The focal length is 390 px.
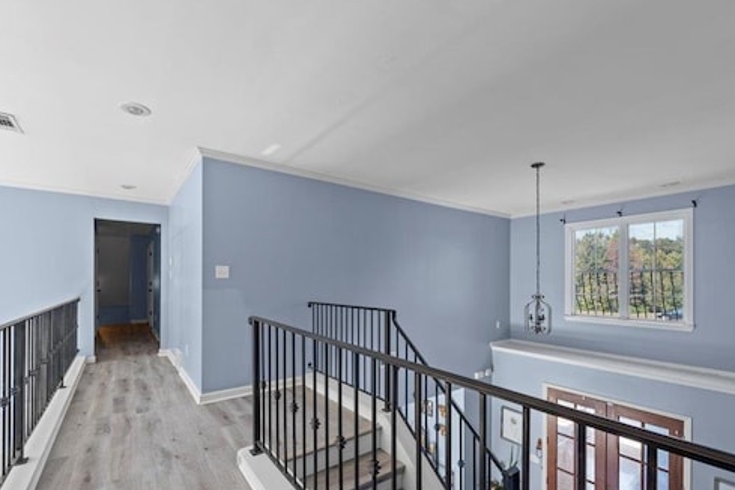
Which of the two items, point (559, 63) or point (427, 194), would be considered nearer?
point (559, 63)

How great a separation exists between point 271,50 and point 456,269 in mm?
4955

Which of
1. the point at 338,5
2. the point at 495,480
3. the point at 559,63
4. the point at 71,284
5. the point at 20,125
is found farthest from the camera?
the point at 495,480

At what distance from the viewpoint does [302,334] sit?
1.91 meters

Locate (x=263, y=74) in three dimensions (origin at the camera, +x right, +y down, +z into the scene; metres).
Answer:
(-0.69, -1.10, 2.59)

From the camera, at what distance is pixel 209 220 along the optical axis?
12.6 ft

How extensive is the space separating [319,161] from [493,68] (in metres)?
2.21

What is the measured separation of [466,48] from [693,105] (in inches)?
80.2

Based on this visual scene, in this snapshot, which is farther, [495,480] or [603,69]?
[495,480]

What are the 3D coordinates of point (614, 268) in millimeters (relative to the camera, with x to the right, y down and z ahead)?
(3841, 395, 6202)

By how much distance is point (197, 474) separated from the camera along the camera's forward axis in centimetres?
230

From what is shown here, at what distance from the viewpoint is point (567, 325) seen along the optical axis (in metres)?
6.66

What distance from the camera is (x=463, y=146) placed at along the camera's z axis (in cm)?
399

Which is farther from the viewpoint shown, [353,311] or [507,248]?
[507,248]

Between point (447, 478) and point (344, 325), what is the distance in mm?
3551

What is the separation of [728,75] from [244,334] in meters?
4.38

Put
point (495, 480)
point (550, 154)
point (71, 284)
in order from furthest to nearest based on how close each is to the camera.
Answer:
point (495, 480) > point (71, 284) > point (550, 154)

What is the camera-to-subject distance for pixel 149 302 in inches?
335

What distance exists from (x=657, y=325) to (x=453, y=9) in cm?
563

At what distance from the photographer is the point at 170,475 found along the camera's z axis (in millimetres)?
2272

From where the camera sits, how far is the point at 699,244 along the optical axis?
210 inches

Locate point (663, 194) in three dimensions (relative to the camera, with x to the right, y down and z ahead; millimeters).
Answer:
(4157, -679, 5701)

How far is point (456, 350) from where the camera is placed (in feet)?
21.1
